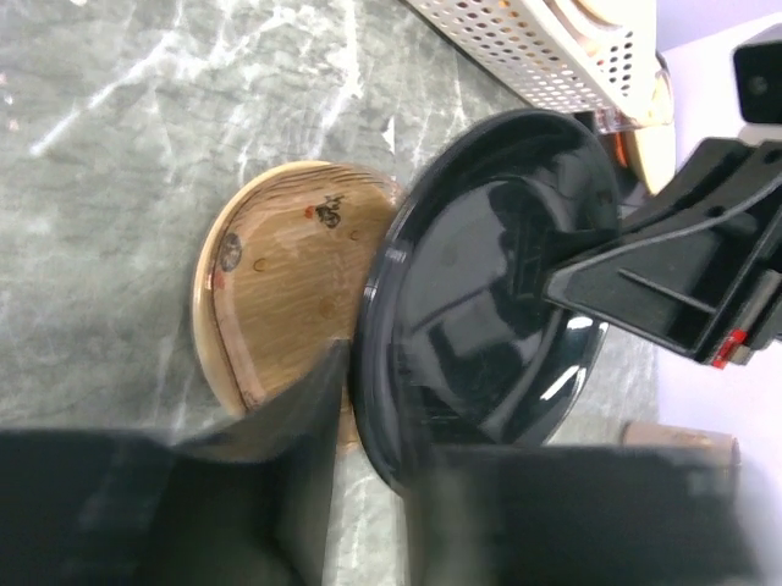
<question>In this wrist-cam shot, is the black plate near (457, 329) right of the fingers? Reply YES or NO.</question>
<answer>YES</answer>
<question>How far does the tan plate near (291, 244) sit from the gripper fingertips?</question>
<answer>118mm</answer>
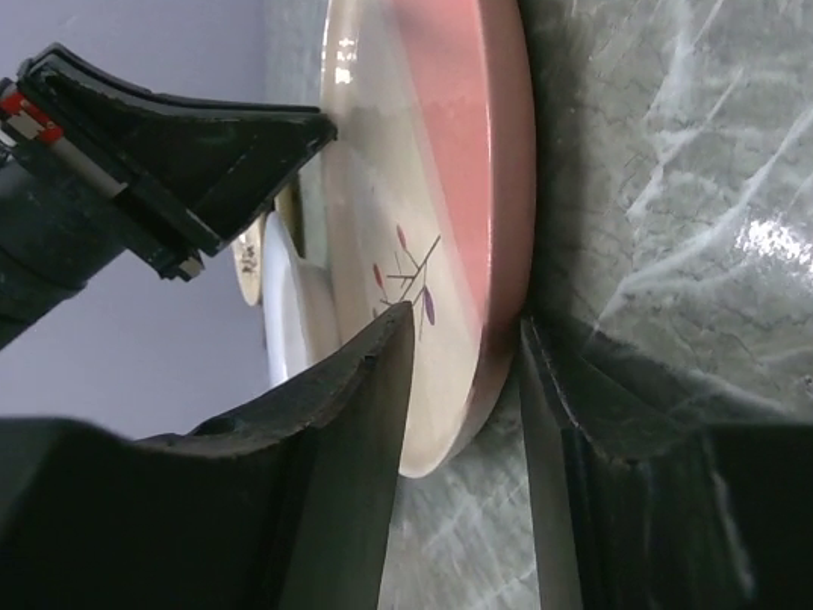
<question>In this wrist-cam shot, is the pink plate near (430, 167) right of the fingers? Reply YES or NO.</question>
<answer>NO</answer>
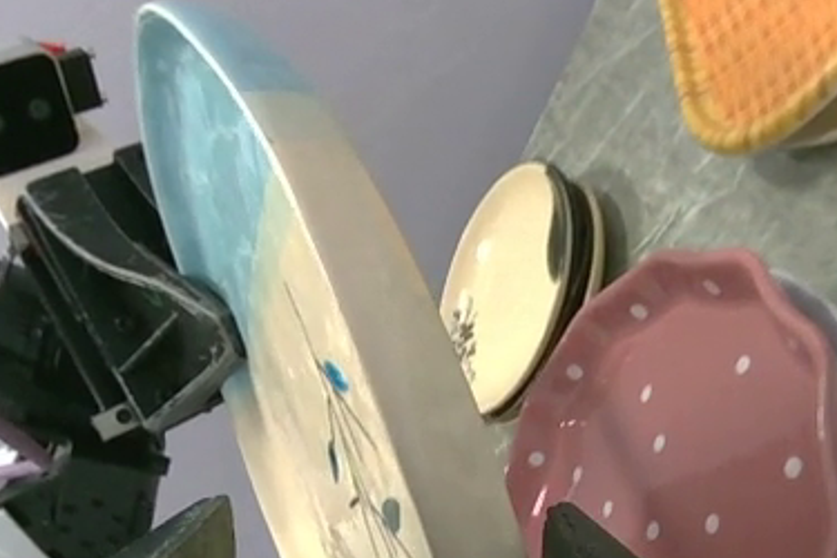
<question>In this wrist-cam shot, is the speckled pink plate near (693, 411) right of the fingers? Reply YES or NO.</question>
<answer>YES</answer>
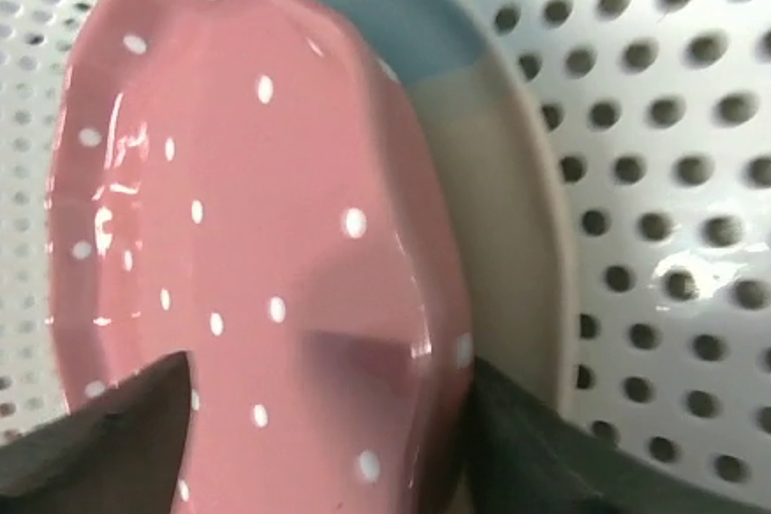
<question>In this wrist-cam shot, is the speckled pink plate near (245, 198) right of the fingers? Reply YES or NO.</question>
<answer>NO</answer>
